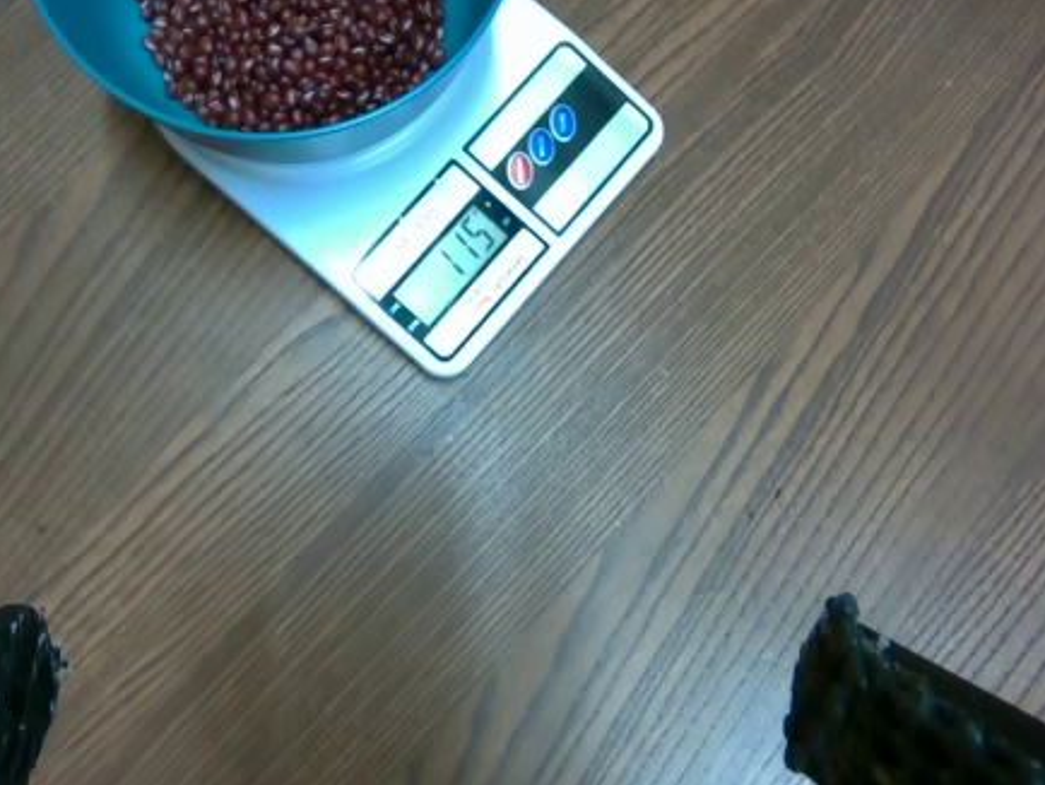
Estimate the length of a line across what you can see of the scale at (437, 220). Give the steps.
Real size ~ 15.1 cm
Edge pixels: (304, 261), (534, 1)
Size in pixels = sqrt((534 - 304)**2 + (261 - 1)**2) = 347 px
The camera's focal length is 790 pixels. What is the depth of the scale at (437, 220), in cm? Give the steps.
Distance from the camera = focal length * real size / size in pixels = 790 * 15.1 / 347 = 34.4 cm
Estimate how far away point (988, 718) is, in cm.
6.7
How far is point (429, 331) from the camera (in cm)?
32.5
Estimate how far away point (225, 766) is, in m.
0.317
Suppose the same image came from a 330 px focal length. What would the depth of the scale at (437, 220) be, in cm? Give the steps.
Distance from the camera = focal length * real size / size in pixels = 330 * 15.1 / 347 = 14.4 cm
